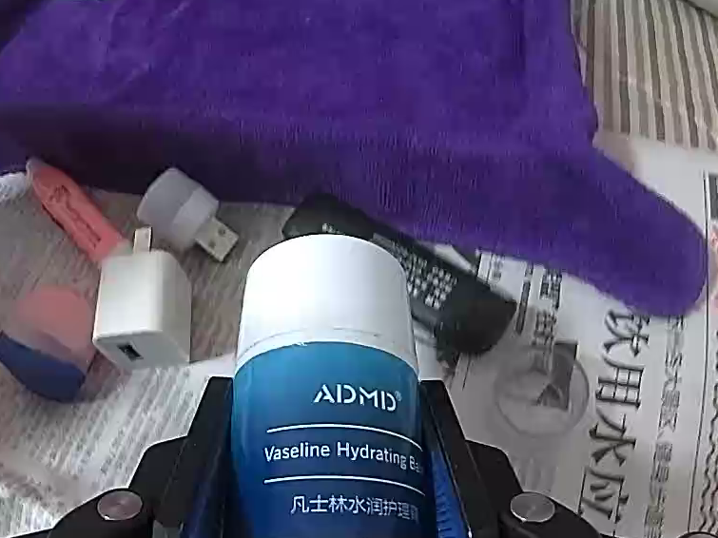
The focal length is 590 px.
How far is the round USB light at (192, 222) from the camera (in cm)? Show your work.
Real size ≈ 3.5 cm
Endpoints: (147, 192), (231, 249)
Apparent size = √((231 − 147)² + (249 − 192)²) = 102 px
Distance = focal length × real size ÷ apparent size = 590 × 3.5 ÷ 102 = 20.2 cm
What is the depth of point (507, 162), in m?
0.165
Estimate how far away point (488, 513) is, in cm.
7.3
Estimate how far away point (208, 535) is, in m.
0.079
